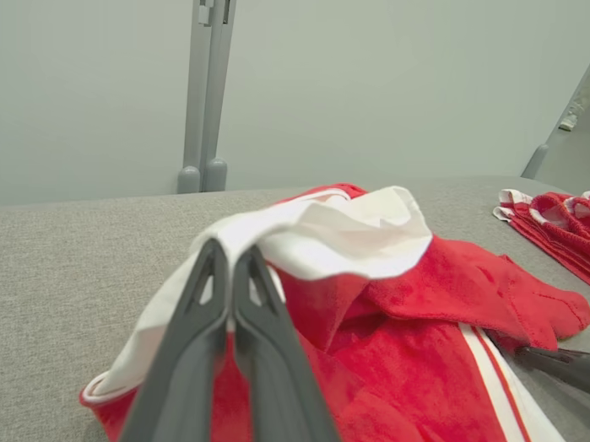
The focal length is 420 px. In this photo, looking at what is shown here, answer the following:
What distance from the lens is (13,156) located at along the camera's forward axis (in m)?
0.528

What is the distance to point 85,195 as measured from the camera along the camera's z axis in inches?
24.27

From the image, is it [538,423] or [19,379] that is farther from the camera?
[538,423]

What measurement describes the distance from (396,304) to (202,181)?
0.550 metres

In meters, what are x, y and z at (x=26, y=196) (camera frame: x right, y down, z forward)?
(-0.406, -0.038, 0.567)

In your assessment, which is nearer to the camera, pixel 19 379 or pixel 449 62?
pixel 19 379

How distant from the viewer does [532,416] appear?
0.226m

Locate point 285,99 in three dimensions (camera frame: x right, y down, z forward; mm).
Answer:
(-18, -209, 724)

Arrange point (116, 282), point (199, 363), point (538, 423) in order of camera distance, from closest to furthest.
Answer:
point (199, 363) < point (538, 423) < point (116, 282)

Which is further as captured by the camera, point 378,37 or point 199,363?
point 378,37

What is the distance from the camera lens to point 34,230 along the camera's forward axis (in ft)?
0.927

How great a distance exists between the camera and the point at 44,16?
0.465m

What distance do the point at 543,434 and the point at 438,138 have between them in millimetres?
830

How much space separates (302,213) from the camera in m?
0.107

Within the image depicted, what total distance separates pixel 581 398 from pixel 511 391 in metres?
0.072

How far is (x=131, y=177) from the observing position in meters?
0.641

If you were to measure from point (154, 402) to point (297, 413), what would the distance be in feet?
0.071

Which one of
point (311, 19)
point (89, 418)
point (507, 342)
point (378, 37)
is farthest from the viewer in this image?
point (378, 37)

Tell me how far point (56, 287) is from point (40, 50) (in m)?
0.399

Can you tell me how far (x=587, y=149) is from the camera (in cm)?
218.8

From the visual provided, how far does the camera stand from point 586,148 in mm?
2208

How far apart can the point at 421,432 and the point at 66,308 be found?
20.0 cm

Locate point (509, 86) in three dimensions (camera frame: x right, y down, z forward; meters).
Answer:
(0.459, -0.293, 0.994)
